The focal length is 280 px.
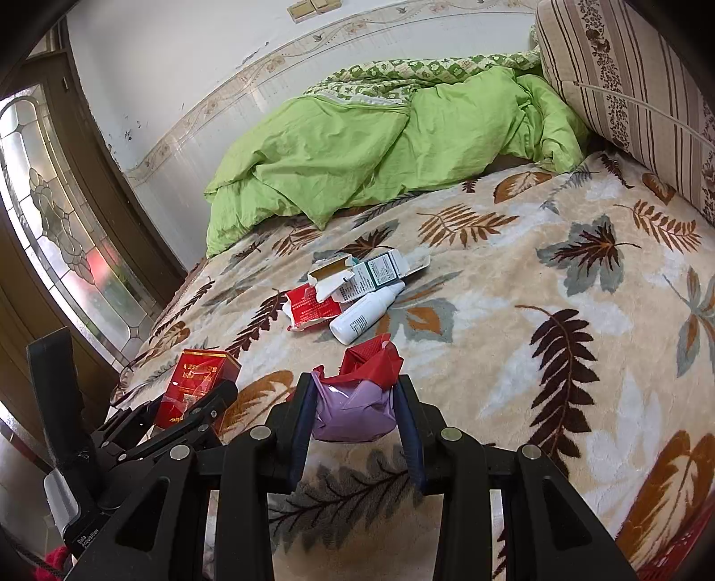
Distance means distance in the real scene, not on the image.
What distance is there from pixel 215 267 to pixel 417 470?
0.762m

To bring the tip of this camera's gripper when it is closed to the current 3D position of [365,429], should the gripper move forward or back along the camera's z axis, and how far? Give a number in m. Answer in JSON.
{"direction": "back", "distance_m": 0.022}

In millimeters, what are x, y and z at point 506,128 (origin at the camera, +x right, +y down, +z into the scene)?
(331, -386, 424)

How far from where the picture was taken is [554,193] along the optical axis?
1.103 ft

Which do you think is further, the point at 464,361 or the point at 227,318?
the point at 227,318

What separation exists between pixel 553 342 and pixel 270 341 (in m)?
0.320

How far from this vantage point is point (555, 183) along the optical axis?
35.7 centimetres

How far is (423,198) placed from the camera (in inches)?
19.65

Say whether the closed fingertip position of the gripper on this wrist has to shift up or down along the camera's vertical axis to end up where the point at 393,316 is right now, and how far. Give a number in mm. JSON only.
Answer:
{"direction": "up", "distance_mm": 28}

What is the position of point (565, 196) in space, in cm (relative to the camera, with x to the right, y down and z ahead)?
(32.7, -17.2, 30.2)

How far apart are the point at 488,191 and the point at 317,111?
17.70 inches

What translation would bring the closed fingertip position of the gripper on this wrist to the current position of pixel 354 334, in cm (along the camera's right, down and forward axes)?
(0.0, -1.0, 15.1)

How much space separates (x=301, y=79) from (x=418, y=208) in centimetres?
67.0

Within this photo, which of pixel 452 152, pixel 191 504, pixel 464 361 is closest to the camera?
pixel 191 504

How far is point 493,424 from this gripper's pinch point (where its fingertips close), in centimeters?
10.9

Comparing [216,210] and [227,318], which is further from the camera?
[216,210]

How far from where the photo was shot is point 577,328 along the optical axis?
0.175 m

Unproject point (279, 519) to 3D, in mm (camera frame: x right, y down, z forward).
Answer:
(-56, 160, 157)

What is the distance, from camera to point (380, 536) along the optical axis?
0.424 ft

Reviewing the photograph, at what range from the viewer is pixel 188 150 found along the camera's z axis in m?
0.824

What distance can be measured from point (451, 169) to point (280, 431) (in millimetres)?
575

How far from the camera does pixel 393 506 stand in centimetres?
14.3

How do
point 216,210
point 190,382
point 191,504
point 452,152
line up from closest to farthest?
point 191,504 < point 190,382 < point 452,152 < point 216,210

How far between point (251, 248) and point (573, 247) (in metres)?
0.672

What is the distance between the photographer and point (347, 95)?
535mm

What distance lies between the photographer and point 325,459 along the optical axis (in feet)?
0.622

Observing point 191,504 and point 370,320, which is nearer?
point 191,504
